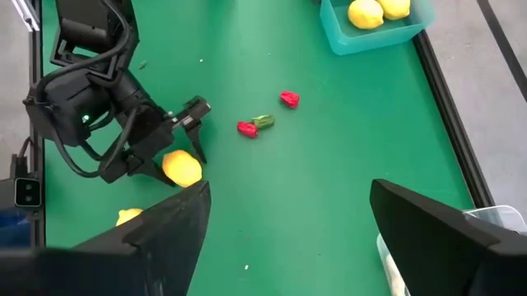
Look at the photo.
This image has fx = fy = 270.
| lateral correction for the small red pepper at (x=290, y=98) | right |
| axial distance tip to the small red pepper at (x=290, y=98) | 389 mm |
